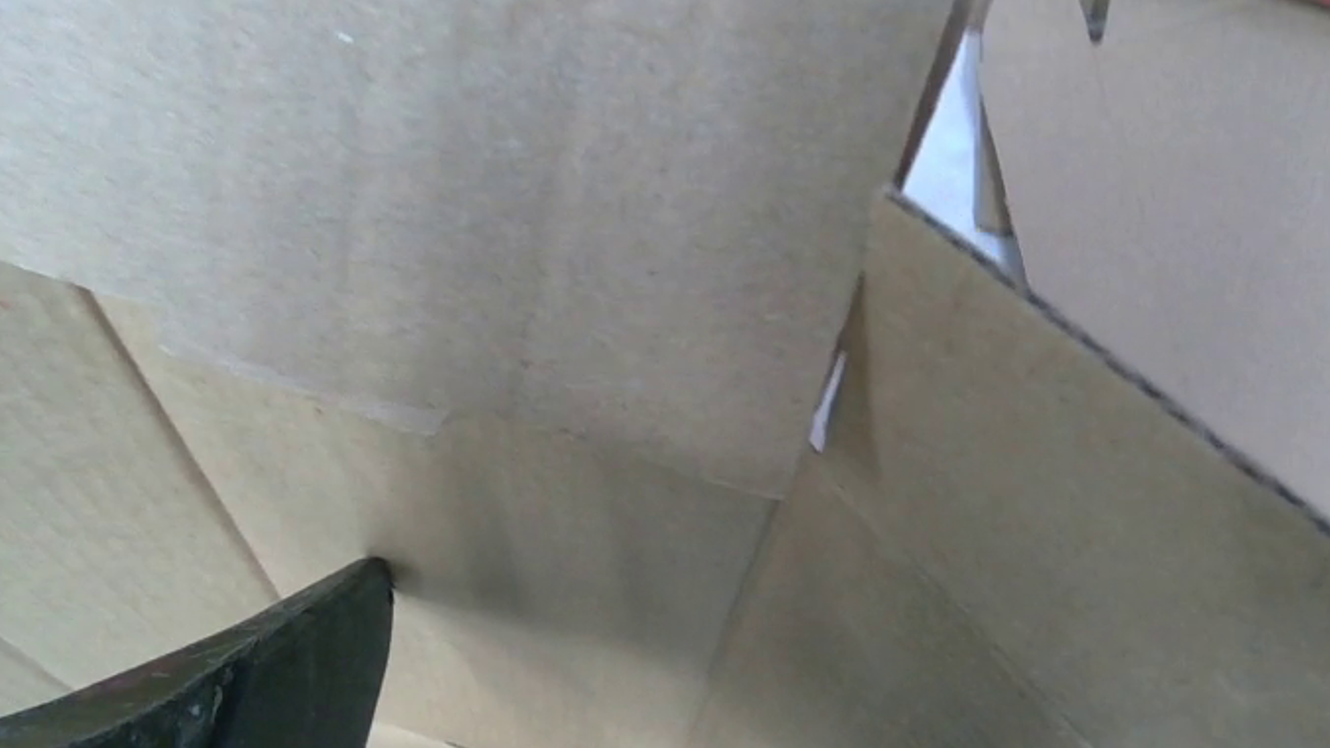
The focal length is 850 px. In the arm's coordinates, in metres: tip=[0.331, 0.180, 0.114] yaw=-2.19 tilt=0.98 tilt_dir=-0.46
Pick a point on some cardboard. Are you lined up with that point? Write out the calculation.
Cardboard: pixel (506, 201)
Where the gripper would land if lowered vertically: (639, 576)
Gap right in the image ≈ 0.004 m
Gap up in the image ≈ 0.040 m
Image right, in the arm's axes = (cos(yaw), sin(yaw)) = (cos(-2.19), sin(-2.19)) = (-0.580, -0.814)
Image up, in the arm's axes = (-sin(yaw), cos(yaw)) = (0.814, -0.580)
Move = gap right · image right + gap up · image up = 0.004 · (-0.580, -0.814) + 0.040 · (0.814, -0.580) = (0.030, -0.026) m
Goal = tip + move = (0.331, 0.180) + (0.030, -0.026) = (0.361, 0.154) m
Distance to move = √(0.030² + (-0.026)²) = 0.040 m
Lined up (within 0.02 m)? 0.040 ≥ 0.02, so no
